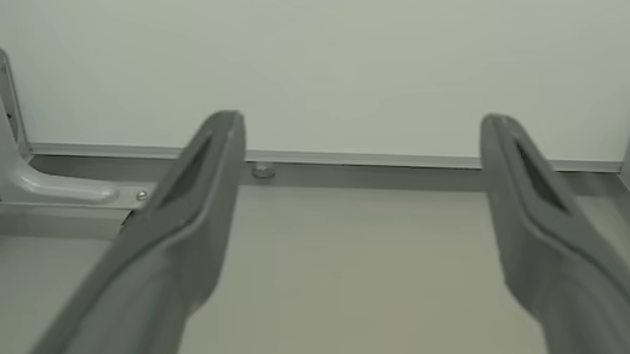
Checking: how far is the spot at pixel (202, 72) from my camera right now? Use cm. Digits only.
84.8

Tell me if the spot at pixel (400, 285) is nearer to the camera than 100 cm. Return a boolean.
True

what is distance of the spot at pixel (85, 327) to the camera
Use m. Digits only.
0.073

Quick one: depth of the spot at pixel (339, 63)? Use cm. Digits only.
83.6

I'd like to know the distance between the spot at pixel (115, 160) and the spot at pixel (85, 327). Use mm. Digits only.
934

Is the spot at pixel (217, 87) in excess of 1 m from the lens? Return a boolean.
False

